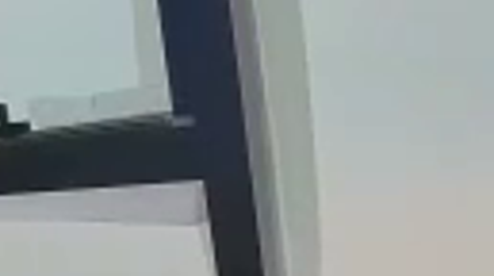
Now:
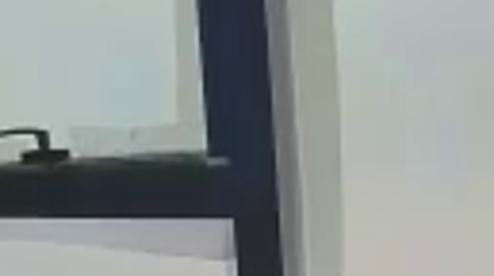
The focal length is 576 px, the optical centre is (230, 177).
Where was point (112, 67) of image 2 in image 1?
[68, 34]
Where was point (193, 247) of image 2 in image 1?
[163, 212]
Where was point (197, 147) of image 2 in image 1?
[161, 109]
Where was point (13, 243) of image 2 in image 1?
out of view
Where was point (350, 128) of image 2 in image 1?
[318, 80]
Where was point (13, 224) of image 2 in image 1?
out of view
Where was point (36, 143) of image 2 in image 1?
out of view
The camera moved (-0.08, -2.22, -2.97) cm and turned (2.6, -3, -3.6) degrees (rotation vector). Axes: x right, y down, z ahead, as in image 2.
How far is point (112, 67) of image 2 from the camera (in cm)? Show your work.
Match in image 1: (68, 34)
Lens distortion: too large to triangulate
Depth by eye ≈ 103.7 cm
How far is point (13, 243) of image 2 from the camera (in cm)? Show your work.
Match in image 1: out of view, so can't triangulate
Depth by eye ≈ 116.2 cm
